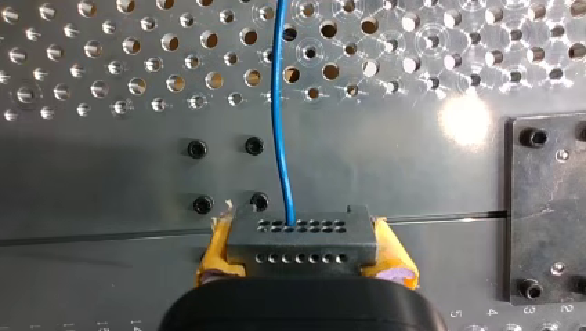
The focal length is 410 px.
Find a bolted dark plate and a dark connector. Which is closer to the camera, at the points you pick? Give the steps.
Bolted dark plate: at (546, 206), depth ≈ 21.4 cm
Dark connector: at (300, 235), depth ≈ 11.5 cm
Comparison: 11.5 < 21.4
Closer: dark connector
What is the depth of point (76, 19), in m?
0.211
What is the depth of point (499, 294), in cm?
22.8
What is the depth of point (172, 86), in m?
0.216
